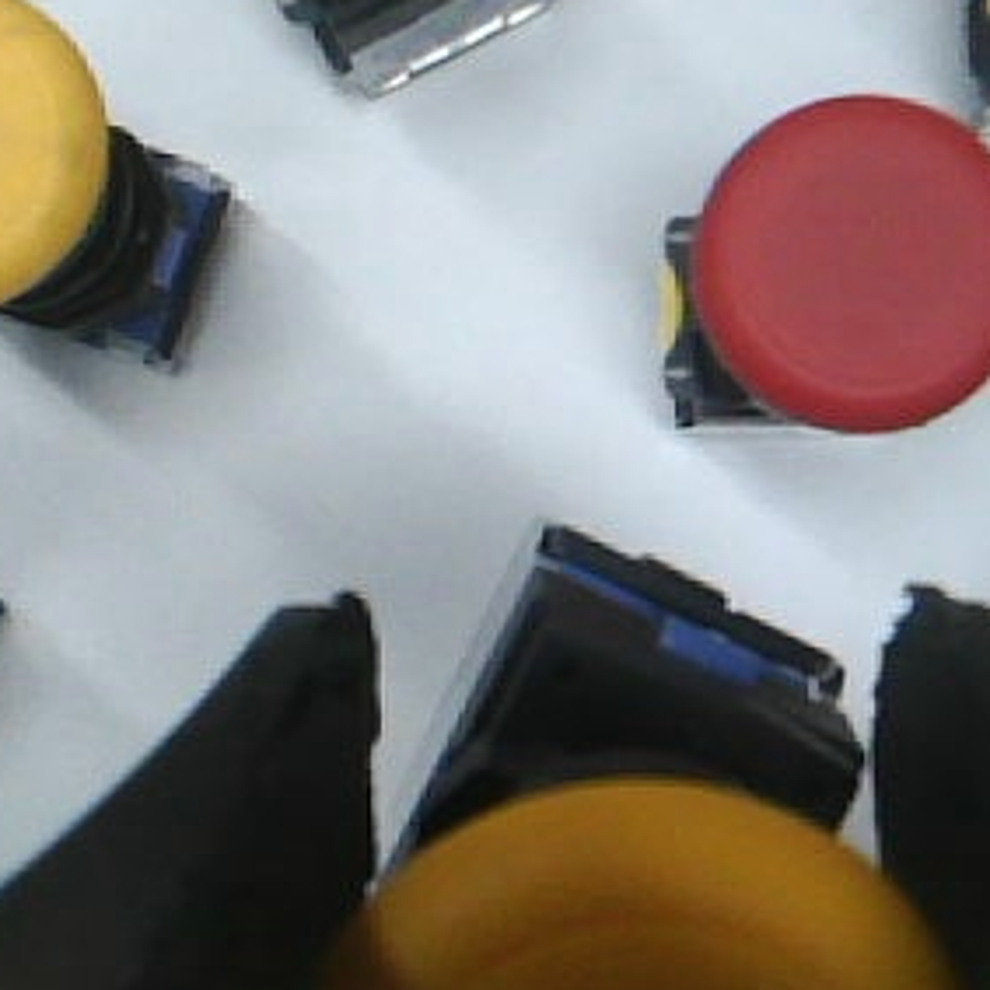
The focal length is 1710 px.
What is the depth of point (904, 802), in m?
0.123
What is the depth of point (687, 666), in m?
0.129
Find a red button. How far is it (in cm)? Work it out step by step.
Position in the image: (865, 232)
Endpoints: (862, 96), (862, 428)
Span in the image = 428 - 96 = 332 px
Real span ~ 3.7 cm
Depth = focal length * real span / span in the image = 1710 * 3.7 / 332 = 19.1 cm
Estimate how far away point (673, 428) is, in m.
0.264
